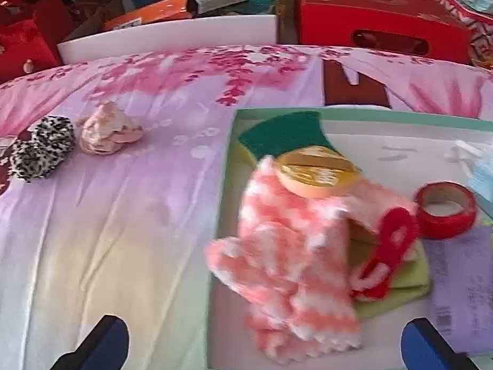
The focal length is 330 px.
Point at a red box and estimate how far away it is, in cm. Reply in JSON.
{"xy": [379, 16], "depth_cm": 46.5}
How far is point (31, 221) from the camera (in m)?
0.262
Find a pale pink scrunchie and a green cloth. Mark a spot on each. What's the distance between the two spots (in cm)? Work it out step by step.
Pale pink scrunchie: pixel (109, 135), depth ≈ 28.6 cm
Green cloth: pixel (283, 130), depth ≈ 26.7 cm
Difference in the image plane ≈ 16.5 cm
Depth difference = 28.6 - 26.7 = 1.9 cm
Distance = √(difference in the image plane² + depth difference²) = √(16.5² + 1.9²) = 16.6 cm
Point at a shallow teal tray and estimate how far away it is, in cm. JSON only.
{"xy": [230, 326], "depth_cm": 20.7}
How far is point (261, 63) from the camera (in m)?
0.407
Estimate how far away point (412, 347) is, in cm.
9.5
